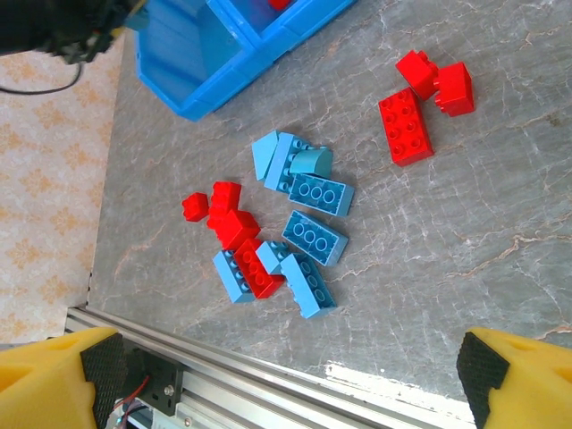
Query: Suppose a toy car drives from the small red lego at (195, 206) straight to the photo's right side. Does it have to cross the middle of the photo?
Result: Yes
Query: If the small red lego at (195, 206) is handed over to where the light blue lego at (308, 234) sits, which way does it travel in the image, left or right?
Result: Right
